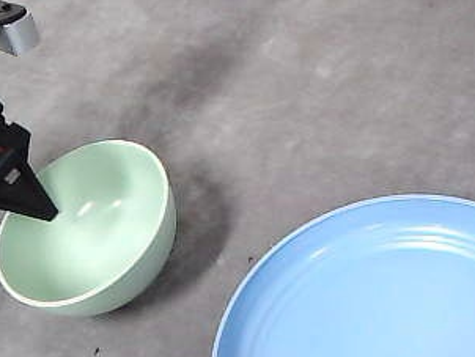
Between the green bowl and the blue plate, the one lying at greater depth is the green bowl.
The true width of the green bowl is 13.2 cm.
